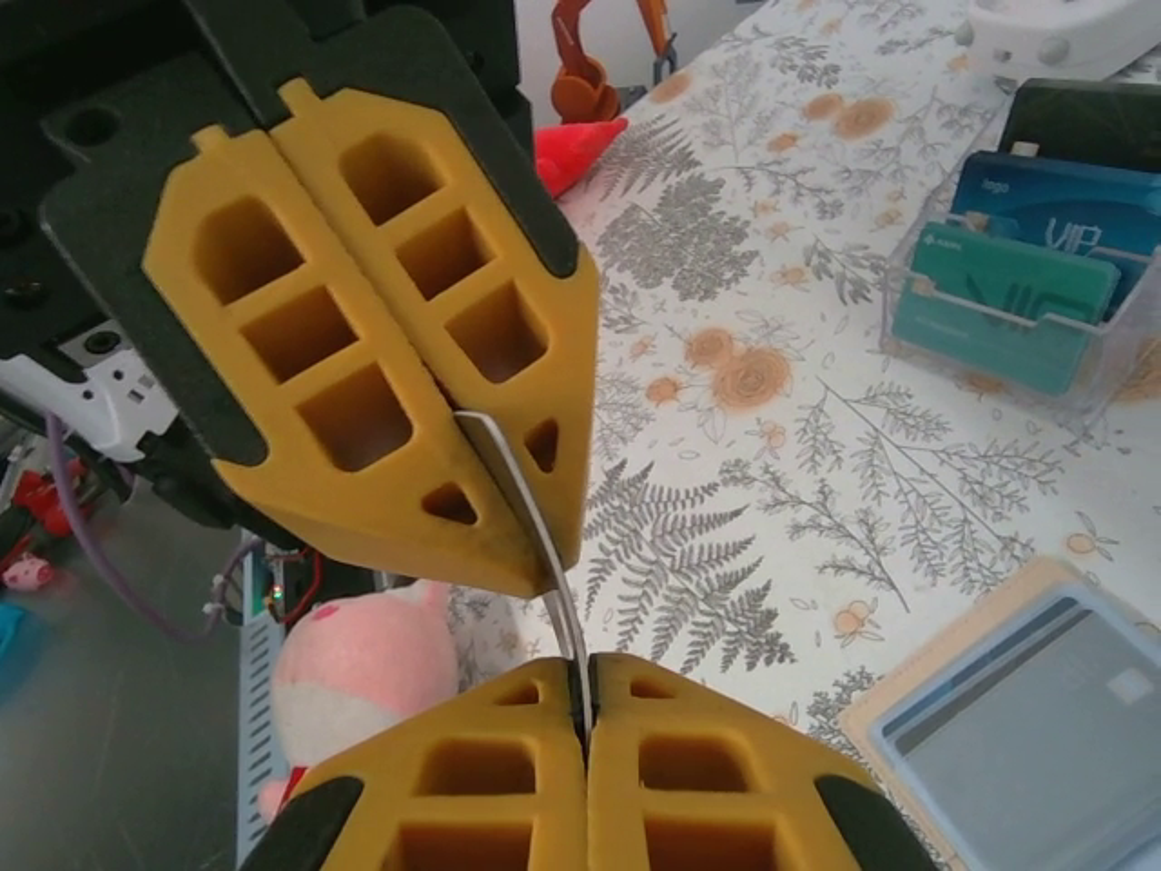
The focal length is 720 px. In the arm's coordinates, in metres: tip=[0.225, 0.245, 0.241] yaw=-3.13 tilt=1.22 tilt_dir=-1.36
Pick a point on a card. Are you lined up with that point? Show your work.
Card: at (1029, 282)
Where the gripper would land if it went straight down: below the image
Error right in the image: about 0.122 m
Error up in the image: about 0.215 m
Image right, in the arm's axes = (cos(yaw), sin(yaw)) = (cos(-3.13), sin(-3.13)) = (-1.000, -0.012)
Image up, in the arm's axes = (-sin(yaw), cos(yaw)) = (0.012, -1.000)
Move = error right * image right + error up * image up = 0.122 * (-1.000, -0.012) + 0.215 * (0.012, -1.000) = (-0.119, -0.216) m
New position = tip + move = (0.225, 0.245) + (-0.119, -0.216) = (0.106, 0.029) m
Length of the move = sqrt((-0.119)^2 + (-0.216)^2) = 0.247 m
Lined up (within 0.02 m)? 0.247 >= 0.02, so no
